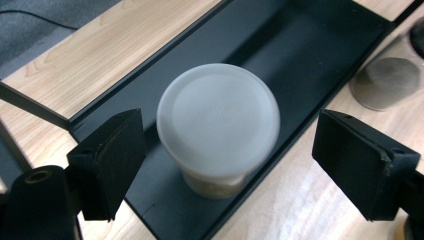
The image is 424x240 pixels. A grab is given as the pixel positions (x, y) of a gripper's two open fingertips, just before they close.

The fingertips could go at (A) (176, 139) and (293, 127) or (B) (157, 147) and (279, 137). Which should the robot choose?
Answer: B

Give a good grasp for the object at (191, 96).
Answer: [[157, 138], [278, 135]]

